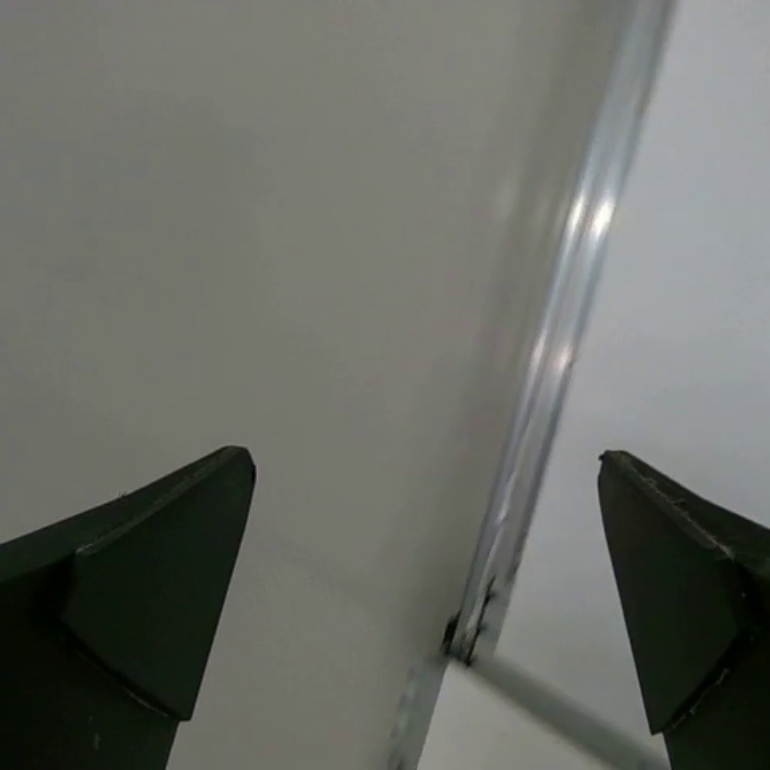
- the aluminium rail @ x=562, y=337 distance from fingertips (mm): 356
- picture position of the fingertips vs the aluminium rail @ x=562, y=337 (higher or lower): lower
